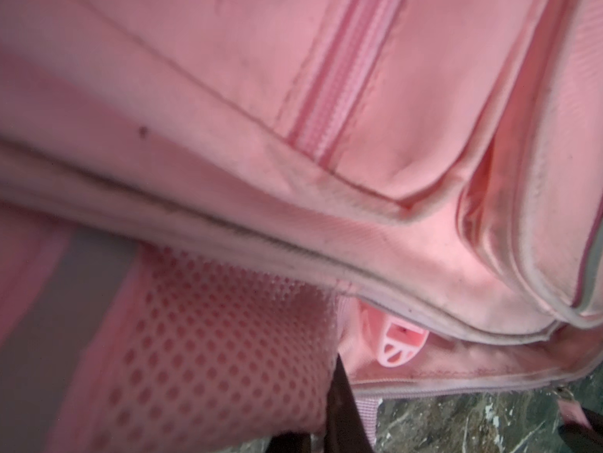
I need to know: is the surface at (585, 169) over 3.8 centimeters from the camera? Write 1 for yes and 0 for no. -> 1
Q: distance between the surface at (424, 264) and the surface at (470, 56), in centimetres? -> 5.6
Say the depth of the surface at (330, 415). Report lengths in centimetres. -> 6.6
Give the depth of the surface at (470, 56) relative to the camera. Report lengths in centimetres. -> 5.9
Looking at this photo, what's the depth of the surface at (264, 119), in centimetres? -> 5.0
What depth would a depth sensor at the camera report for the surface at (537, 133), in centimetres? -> 6.9
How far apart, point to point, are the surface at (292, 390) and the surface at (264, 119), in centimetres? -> 5.6
